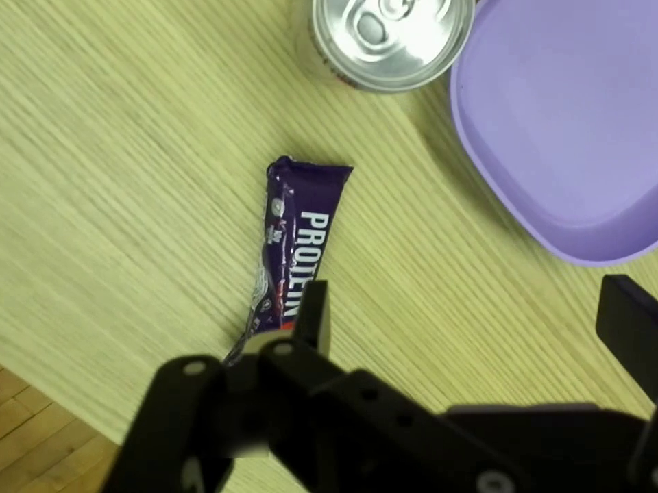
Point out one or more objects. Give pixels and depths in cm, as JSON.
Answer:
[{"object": "protein bar", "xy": [301, 239], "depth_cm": 26.2}, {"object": "purple dish", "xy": [599, 109], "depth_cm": 28.5}, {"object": "upright can", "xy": [388, 47], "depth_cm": 16.1}]

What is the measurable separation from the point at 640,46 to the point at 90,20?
0.290 metres

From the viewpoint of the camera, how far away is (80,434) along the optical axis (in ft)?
3.836

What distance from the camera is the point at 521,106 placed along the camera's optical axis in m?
0.278

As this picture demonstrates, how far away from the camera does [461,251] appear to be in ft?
0.996

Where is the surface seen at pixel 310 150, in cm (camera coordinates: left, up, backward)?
(1.0, 5.2, -27.3)

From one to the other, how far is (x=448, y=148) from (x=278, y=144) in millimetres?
95

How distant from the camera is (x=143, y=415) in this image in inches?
3.85

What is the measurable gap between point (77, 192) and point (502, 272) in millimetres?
245

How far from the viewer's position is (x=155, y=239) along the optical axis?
0.279 m

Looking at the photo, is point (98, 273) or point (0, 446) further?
point (0, 446)

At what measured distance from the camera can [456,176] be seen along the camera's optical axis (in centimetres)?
28.7

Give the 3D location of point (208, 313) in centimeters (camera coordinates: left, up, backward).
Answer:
(6.9, -3.9, -29.6)

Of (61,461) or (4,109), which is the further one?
(61,461)

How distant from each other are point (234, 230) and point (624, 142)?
23.9 cm

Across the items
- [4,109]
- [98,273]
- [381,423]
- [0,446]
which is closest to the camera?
[381,423]

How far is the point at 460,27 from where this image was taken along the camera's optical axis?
15.9 centimetres

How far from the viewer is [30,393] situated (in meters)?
1.116
